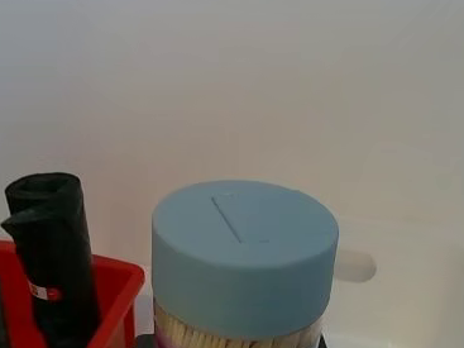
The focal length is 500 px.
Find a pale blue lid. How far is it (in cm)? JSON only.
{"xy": [242, 249], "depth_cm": 10.9}
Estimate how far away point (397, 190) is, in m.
0.423
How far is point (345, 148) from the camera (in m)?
0.417
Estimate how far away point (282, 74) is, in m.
0.402
